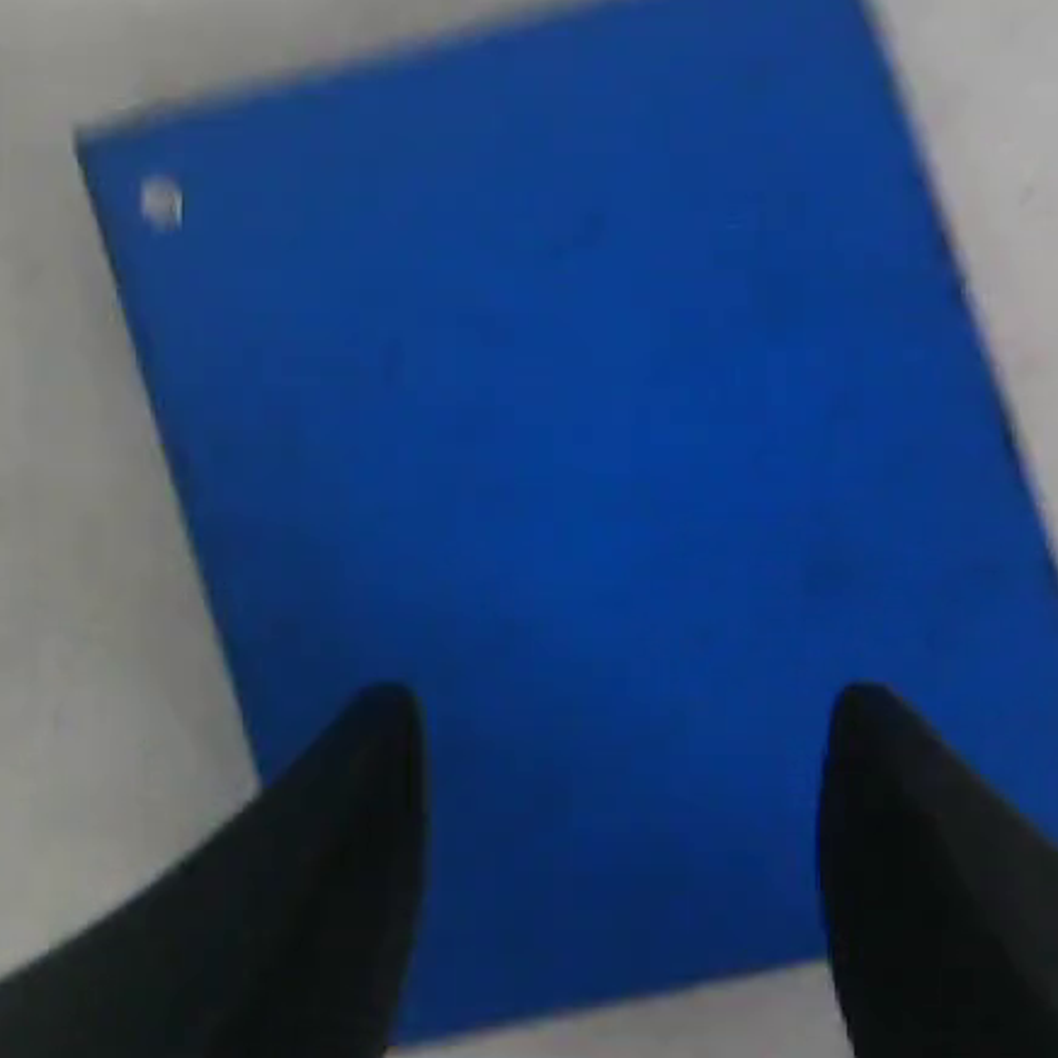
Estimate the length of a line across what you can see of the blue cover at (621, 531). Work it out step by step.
True size ≈ 16.4 cm
Opposite edges: (477, 35), (749, 969)
Size in pixels = sqrt((749 - 477)^2 + (969 - 35)^2) = 973 px
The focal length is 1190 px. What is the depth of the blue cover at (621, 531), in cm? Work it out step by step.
Distance = focal length * true size / size in pixels = 1190 * 16.4 / 973 = 20.1 cm
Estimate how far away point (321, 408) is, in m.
0.205
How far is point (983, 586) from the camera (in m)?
0.198
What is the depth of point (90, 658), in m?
0.241
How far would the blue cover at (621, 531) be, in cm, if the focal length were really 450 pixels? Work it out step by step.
Distance = focal length * true size / size in pixels = 450 * 16.4 / 973 = 7.6 cm
